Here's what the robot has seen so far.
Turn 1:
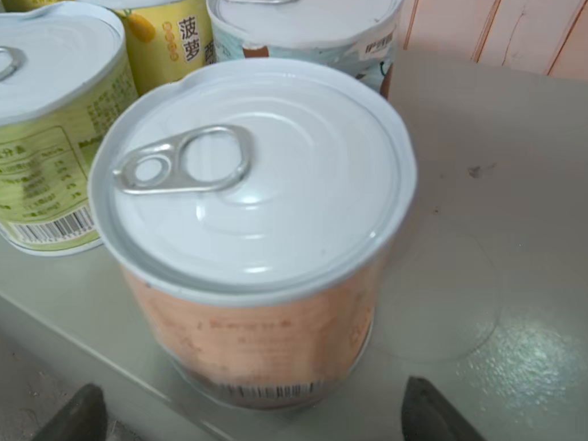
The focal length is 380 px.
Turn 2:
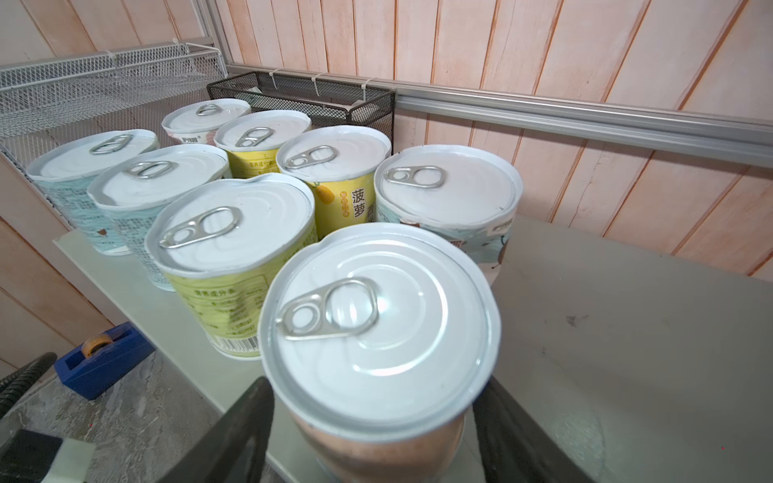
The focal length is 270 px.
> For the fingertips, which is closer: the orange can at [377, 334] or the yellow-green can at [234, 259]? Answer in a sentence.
Looking at the orange can at [377, 334] and the yellow-green can at [234, 259], the one closer to the robot's fingers is the orange can.
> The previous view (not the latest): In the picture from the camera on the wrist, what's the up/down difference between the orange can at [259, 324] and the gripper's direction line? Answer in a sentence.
In the wrist camera image, the vertical offset of the orange can at [259, 324] from the gripper's pointing line is 3 cm up.
